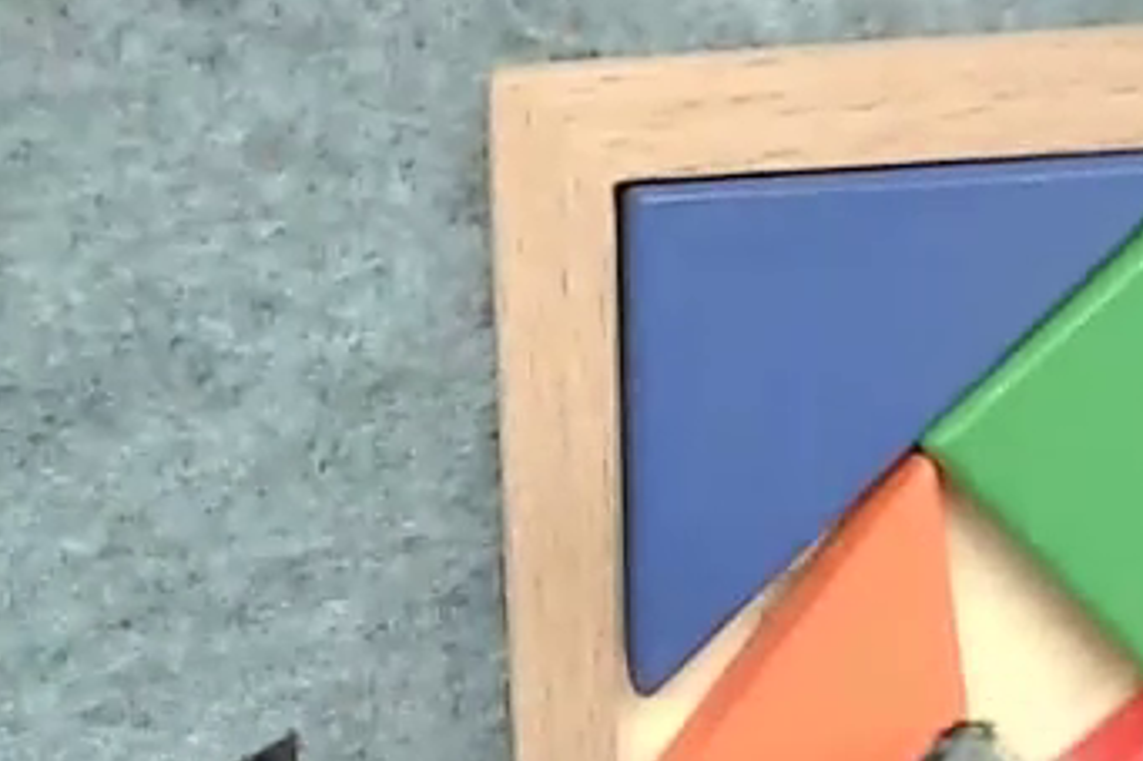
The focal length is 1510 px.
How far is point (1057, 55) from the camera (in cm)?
12.7
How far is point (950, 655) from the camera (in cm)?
14.2
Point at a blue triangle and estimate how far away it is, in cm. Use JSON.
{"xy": [809, 316], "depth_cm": 13.2}
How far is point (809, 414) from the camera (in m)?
0.135
